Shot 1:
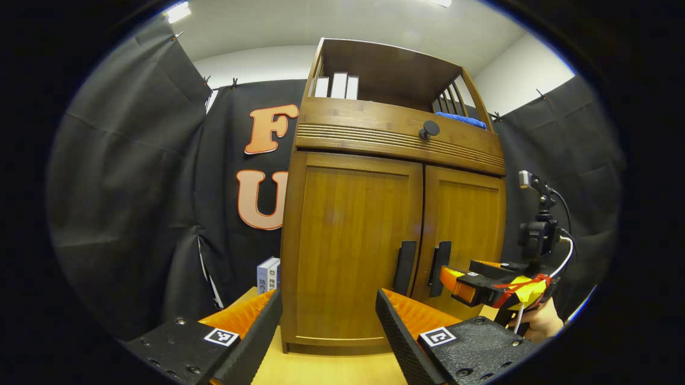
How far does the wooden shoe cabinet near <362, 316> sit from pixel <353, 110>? About 52.6 cm
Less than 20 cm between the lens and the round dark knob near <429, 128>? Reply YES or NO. NO
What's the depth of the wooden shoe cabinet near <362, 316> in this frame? About 34.1 cm
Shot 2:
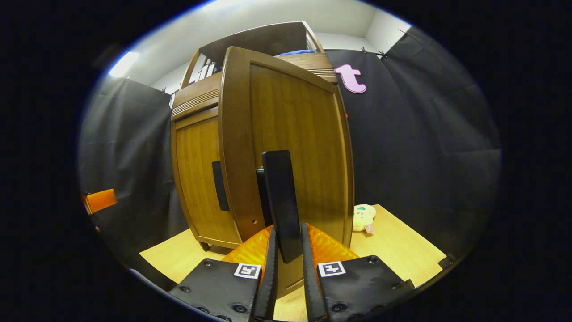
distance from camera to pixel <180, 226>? About 86.1 cm
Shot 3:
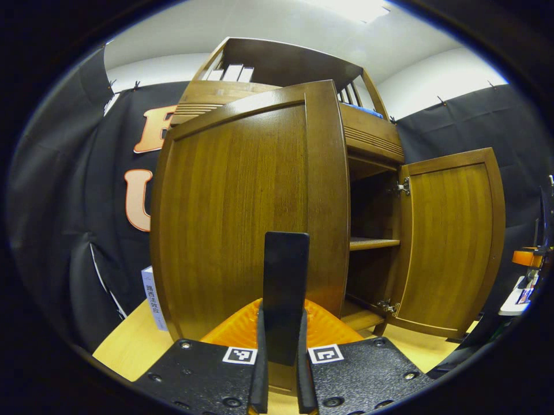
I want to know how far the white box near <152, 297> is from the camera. About 25.9 cm
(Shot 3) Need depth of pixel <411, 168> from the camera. About 30.9 cm
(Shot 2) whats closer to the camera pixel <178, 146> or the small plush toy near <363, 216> Pixel <178, 146>
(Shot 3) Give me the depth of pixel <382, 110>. About 35.9 cm
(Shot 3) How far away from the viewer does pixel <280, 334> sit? About 9.5 cm
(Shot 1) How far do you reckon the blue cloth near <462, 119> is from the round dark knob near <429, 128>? About 21.7 cm
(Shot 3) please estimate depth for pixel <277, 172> About 16.7 cm
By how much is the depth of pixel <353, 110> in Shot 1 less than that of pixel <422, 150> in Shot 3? 30.9 cm
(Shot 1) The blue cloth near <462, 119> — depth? About 45.7 cm
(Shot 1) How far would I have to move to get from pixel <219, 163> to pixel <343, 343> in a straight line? About 103.3 cm
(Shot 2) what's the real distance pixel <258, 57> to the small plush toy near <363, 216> About 79.2 cm
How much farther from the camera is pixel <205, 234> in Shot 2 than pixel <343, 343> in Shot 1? 8.9 cm
